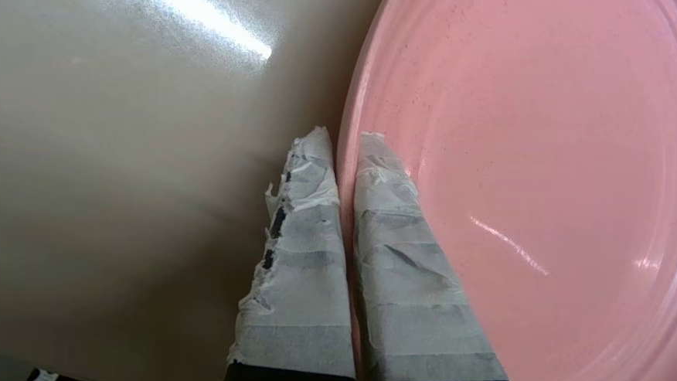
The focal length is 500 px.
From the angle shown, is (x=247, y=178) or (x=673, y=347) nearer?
(x=247, y=178)

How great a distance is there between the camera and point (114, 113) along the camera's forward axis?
121 millimetres

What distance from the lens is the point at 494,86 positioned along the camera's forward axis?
167mm

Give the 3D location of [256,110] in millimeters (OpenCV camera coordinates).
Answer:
(-23, -22, 136)

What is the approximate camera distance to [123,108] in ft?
0.398

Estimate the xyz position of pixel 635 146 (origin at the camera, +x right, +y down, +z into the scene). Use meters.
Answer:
(0.110, -0.017, 0.195)

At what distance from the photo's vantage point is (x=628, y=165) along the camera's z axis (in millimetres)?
195

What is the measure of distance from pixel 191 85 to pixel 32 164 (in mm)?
43

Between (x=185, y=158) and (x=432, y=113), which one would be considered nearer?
(x=185, y=158)

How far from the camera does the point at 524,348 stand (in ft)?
0.605

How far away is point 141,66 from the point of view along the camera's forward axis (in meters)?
0.122

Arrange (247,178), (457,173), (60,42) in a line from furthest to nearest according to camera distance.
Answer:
1. (457,173)
2. (247,178)
3. (60,42)

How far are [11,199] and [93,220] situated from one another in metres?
0.019

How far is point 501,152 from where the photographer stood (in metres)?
0.174

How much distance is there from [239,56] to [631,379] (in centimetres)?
18.2

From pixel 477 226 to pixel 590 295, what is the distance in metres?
0.058

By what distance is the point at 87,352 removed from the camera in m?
0.137

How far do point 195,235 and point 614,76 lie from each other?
0.508 feet

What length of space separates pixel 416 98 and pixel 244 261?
0.071 m

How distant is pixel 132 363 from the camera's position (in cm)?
14.3

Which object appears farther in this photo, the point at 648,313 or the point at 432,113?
the point at 648,313

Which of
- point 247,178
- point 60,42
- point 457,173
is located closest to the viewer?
point 60,42

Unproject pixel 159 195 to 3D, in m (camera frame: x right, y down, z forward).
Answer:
(-0.047, 0.001, 0.129)
